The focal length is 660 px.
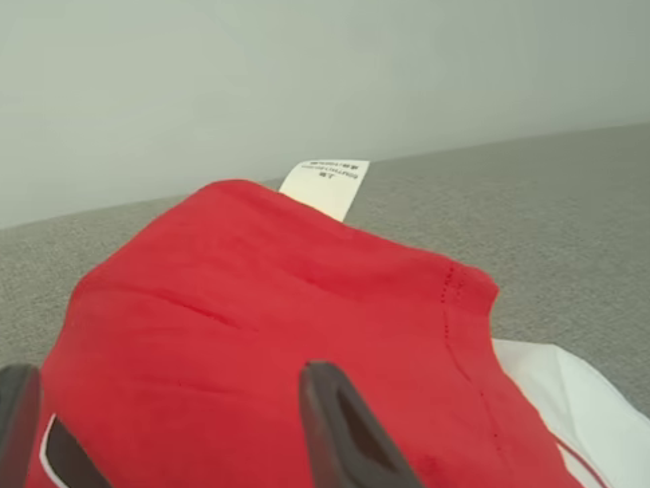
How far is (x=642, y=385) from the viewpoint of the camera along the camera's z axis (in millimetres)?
274

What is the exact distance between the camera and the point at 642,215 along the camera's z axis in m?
0.404

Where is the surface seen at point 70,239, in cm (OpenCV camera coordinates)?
(-12.7, -0.4, 31.7)

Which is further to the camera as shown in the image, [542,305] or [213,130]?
[213,130]

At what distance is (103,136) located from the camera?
433mm

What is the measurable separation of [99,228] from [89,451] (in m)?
0.208

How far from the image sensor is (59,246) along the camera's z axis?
312mm

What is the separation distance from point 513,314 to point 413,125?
0.911 ft

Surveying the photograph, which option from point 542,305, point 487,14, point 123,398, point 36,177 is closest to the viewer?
point 123,398

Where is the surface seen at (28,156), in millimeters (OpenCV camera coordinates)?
(-191, -59, 412)

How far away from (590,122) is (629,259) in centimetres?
30.9

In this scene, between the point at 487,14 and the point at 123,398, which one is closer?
the point at 123,398

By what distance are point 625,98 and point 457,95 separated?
0.565 ft

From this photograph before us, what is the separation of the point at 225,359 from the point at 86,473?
44 mm

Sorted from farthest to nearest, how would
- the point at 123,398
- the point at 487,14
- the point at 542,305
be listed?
the point at 487,14, the point at 542,305, the point at 123,398

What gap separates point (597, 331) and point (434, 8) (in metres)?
0.288

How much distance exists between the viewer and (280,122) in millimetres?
497

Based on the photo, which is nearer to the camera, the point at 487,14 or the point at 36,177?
the point at 36,177

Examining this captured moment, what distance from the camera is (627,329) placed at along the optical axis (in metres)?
0.306

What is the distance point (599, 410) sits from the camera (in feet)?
0.835

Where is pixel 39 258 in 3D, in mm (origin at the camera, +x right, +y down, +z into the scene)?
(-136, 5, 299)

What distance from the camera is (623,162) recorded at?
471mm

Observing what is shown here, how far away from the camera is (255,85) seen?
0.471 m
